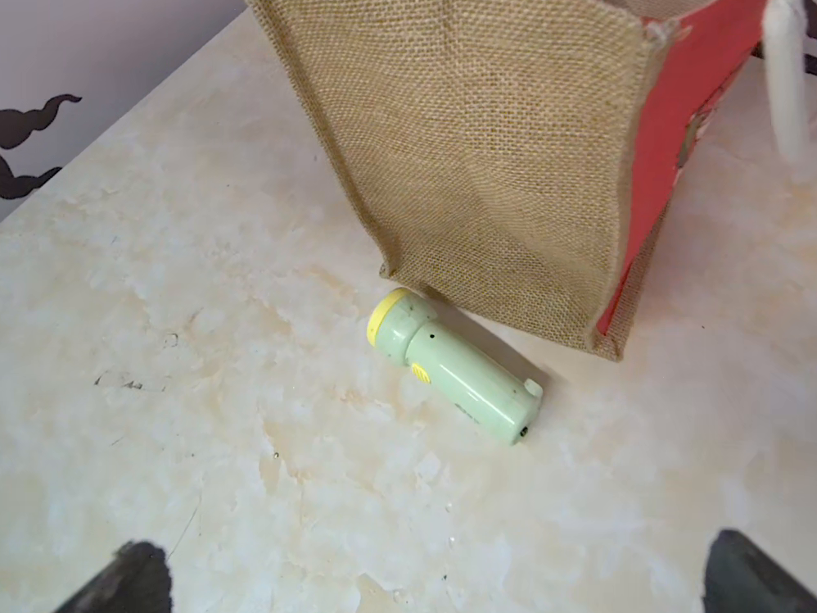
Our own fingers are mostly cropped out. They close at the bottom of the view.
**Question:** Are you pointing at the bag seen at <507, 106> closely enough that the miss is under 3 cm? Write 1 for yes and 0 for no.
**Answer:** 0

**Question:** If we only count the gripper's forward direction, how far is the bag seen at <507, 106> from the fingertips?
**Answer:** About 18 cm

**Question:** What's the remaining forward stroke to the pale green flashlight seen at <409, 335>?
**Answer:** About 24 cm

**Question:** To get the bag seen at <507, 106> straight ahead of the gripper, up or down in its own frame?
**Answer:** Up

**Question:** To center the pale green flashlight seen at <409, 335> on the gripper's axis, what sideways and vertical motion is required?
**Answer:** Left by 2 cm / down by 12 cm

